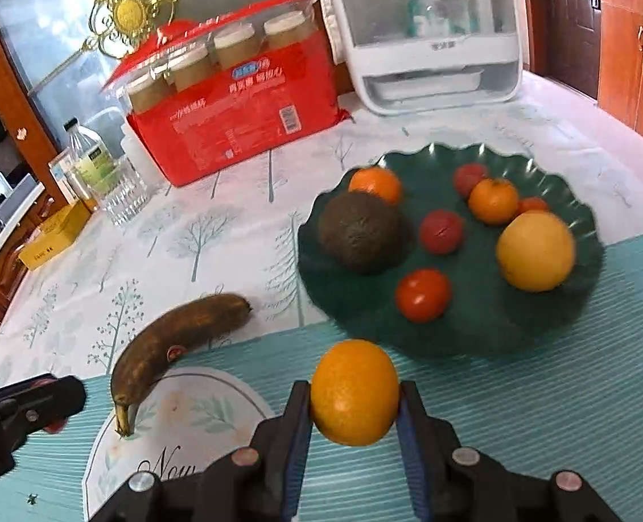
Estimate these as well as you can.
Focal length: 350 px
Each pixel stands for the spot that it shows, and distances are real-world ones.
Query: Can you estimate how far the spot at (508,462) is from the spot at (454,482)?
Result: 117 millimetres
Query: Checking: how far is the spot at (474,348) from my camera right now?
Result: 177 millimetres
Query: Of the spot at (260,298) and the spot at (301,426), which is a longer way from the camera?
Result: The spot at (260,298)
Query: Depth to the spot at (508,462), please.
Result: 144 millimetres
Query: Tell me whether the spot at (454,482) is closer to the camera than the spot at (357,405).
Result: Yes
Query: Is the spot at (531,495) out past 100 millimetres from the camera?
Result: No
